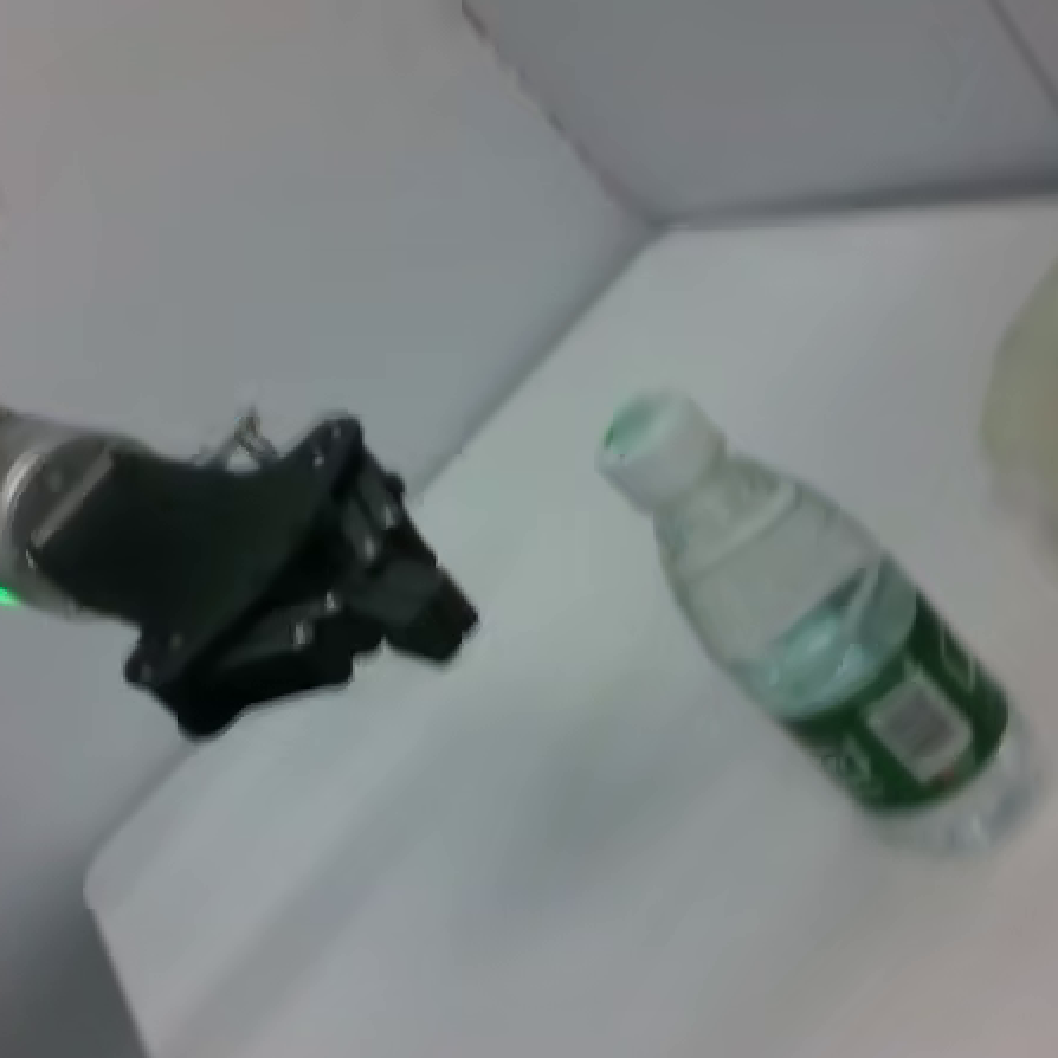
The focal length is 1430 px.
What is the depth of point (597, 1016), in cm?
50.9
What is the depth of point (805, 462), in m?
0.669
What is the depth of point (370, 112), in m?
0.925
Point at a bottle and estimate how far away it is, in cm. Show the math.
Pixel: (796, 602)
Edges: (743, 690), (884, 553)
Size in pixels = √((884 - 743)² + (690 - 553)²) = 197 px
Actual size ≈ 5.6 cm
Depth = focal length · actual size / size in pixels = 1430 · 5.6 / 197 = 40.6 cm
